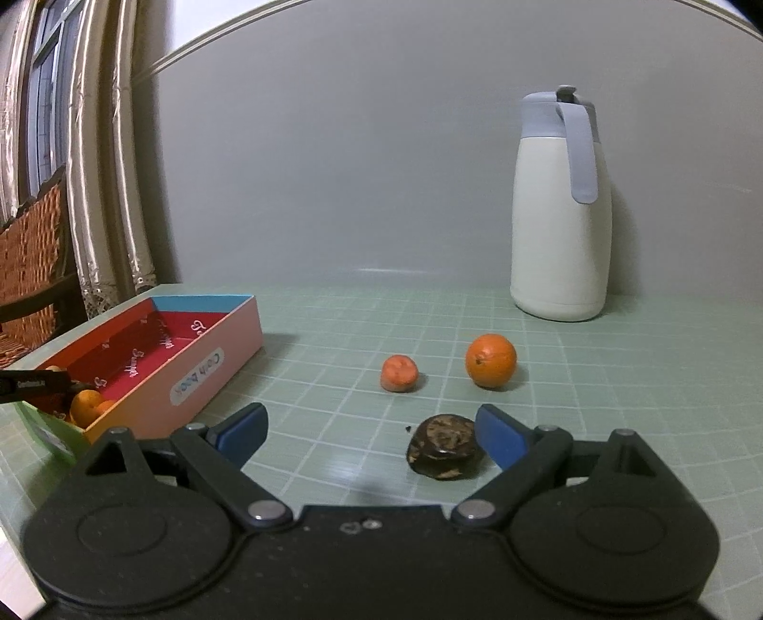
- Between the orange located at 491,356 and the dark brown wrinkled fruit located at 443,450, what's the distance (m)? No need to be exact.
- 0.10m.
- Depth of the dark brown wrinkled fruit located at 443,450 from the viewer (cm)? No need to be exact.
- 18cm.
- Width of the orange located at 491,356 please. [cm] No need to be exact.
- 4cm.
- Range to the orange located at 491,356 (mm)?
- 258mm.
